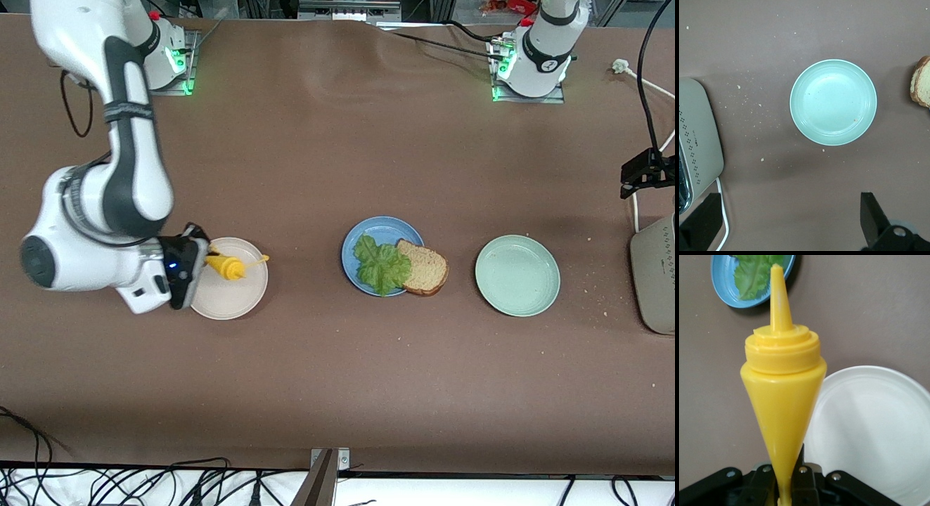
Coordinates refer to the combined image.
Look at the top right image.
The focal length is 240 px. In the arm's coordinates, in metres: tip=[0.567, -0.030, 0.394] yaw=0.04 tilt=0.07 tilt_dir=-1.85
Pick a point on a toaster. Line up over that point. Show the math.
Toaster: pixel (690, 129)
Spot straight below the gripper: (806, 108)
Offset right in the picture ≈ -0.213 m
Offset up in the picture ≈ -0.016 m
Picture right, in the arm's axes = (cos(yaw), sin(yaw)) = (cos(0.04), sin(0.04)) = (0.999, 0.040)
Picture up, in the arm's axes = (-sin(yaw), cos(yaw)) = (-0.040, 0.999)
Move = offset right × picture right + offset up × picture up = -0.213 × (0.999, 0.040) + (-0.016) × (-0.040, 0.999) = (-0.212, -0.025) m
Target = tip + move = (0.567, -0.030) + (-0.212, -0.025) = (0.355, -0.055) m
Distance to move = √((-0.212)² + (-0.025)²) = 0.213 m
Already lined up (within 0.02 m)? 0.213 ≥ 0.02, so no
